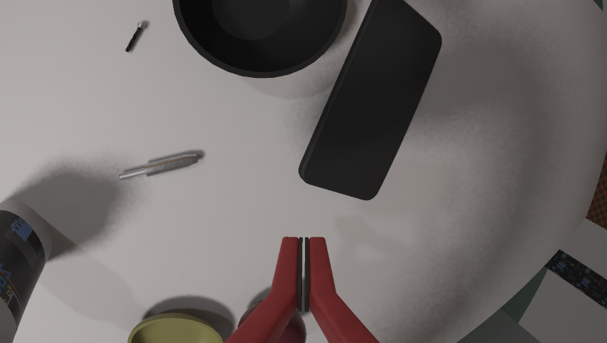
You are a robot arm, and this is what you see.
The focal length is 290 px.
| lateral correction for the plug | left 8.2 centimetres |
| left or right from the gripper to the bowl located at [174, 330] | left |
| the bolt position wrt fingertips | left 9.2 centimetres, up 9.1 centimetres and forward 5.1 centimetres |
| remaining stroke from the jaw tips to the bowl located at [174, 330] | 4.3 centimetres |
| Tool tip up/down in camera frame to the bowl located at [174, 330] | down |
| the phone lateral side vs the fingertips | right |
